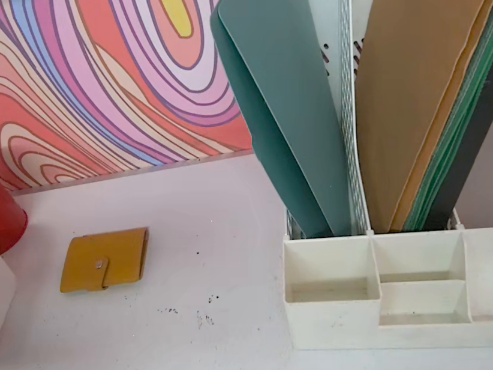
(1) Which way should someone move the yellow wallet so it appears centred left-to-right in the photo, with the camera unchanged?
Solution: Right
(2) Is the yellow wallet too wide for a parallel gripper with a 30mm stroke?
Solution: Yes
